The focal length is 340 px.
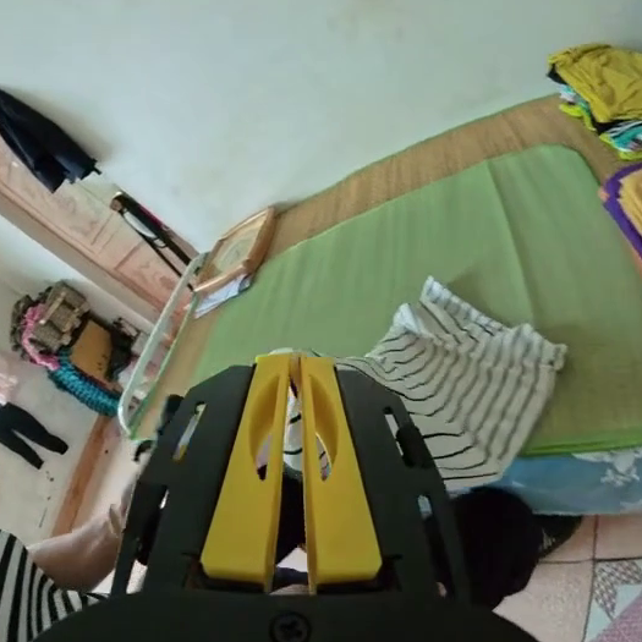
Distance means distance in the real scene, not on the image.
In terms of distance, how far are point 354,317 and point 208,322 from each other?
0.76 metres

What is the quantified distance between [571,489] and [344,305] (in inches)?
25.16

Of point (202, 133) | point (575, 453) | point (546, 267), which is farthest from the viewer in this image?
point (202, 133)

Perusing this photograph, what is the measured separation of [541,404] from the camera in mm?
423

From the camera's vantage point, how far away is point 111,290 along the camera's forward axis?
2.44 metres

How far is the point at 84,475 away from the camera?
283.6 cm

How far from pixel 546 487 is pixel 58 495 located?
4.02m

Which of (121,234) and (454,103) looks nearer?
(454,103)

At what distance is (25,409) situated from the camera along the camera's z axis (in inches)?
99.15

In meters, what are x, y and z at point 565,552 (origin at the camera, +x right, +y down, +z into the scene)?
(0.645, 0.556, 0.621)

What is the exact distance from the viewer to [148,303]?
263.8 cm

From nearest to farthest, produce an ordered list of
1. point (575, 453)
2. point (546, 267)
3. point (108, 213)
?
point (575, 453), point (546, 267), point (108, 213)

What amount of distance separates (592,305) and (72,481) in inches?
162.22

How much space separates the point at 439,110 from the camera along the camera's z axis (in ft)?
3.36

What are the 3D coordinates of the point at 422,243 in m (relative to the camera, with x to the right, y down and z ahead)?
(0.249, -0.192, 0.826)

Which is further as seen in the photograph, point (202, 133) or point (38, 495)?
point (38, 495)

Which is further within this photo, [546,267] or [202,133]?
[202,133]

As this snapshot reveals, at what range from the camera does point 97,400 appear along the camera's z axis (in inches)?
105.31

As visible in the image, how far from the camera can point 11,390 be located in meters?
2.43

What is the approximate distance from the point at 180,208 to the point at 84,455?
9.602 ft

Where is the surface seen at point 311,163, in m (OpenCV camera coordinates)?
(-0.032, -0.625, 1.301)

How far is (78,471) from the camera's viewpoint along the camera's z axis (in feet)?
9.20

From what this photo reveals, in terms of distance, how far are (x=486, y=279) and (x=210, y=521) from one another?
69.4 centimetres
